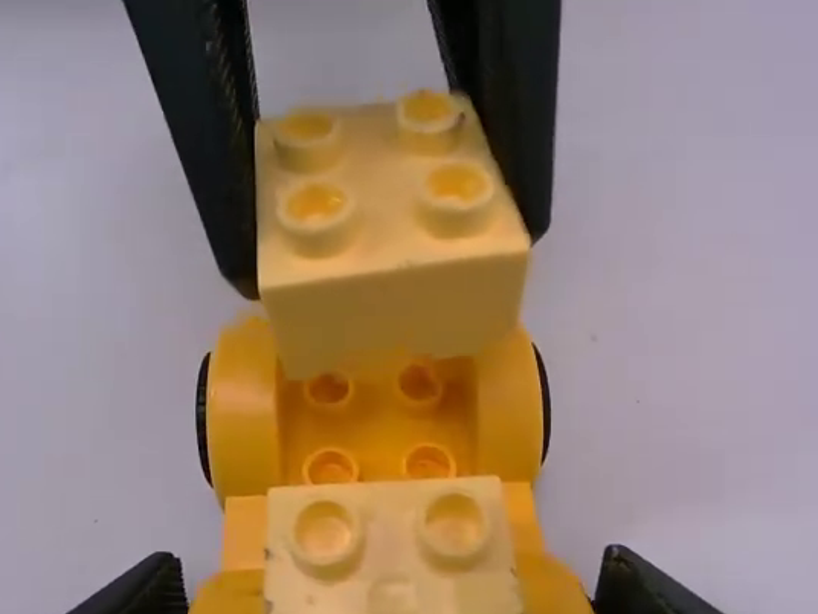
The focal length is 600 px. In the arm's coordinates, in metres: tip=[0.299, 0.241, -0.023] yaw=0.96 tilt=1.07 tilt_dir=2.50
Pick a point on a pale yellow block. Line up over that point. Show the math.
Pale yellow block: pixel (391, 219)
Spot straight below the gripper: (389, 582)
Error right in the picture ≈ -0.001 m
Error up in the picture ≈ 0.031 m
Picture right, in the arm's axes = (cos(yaw), sin(yaw)) = (cos(0.96), sin(0.96)) = (0.574, 0.819)
Picture up, in the arm's axes = (-sin(yaw), cos(yaw)) = (-0.819, 0.574)
Move = error right * picture right + error up * picture up = -0.001 * (0.574, 0.819) + 0.031 * (-0.819, 0.574) = (-0.026, 0.017) m
Target = tip + move = (0.299, 0.241) + (-0.026, 0.017) = (0.273, 0.258) m
Distance to move = sqrt((-0.026)^2 + 0.017^2) = 0.031 m
Lined up before the move (within 0.02 m)? 0.031 >= 0.02, so no
